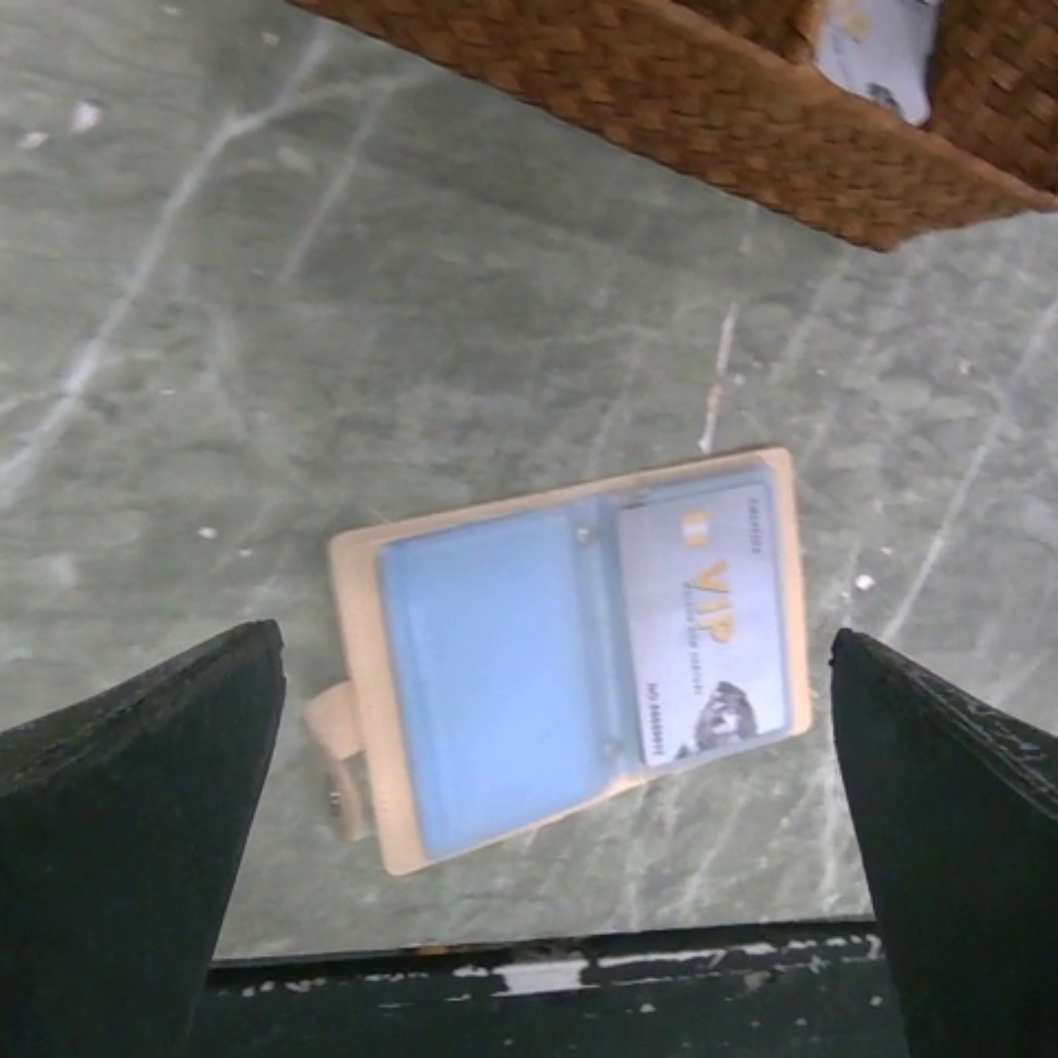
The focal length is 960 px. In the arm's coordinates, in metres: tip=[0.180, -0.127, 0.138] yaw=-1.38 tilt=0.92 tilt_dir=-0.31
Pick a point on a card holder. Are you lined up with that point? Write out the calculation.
Card holder: pixel (534, 607)
Where the gripper would land if lowered vertically: (320, 550)
Gap right in the picture ≈ 0.060 m
Gap up in the picture ≈ -0.019 m
Picture right, in the arm's axes = (cos(yaw), sin(yaw)) = (cos(-1.38), sin(-1.38)) = (0.190, -0.982)
Picture up, in the arm's axes = (-sin(yaw), cos(yaw)) = (0.982, 0.190)
Move = gap right · picture right + gap up · picture up = 0.060 · (0.190, -0.982) + (-0.019) · (0.982, 0.190) = (-0.007, -0.063) m
Target = tip + move = (0.180, -0.127) + (-0.007, -0.063) = (0.173, -0.190) m
Distance to move = √((-0.007)² + (-0.063)²) = 0.063 m
Lined up (within 0.02 m)? 0.063 ≥ 0.02, so no
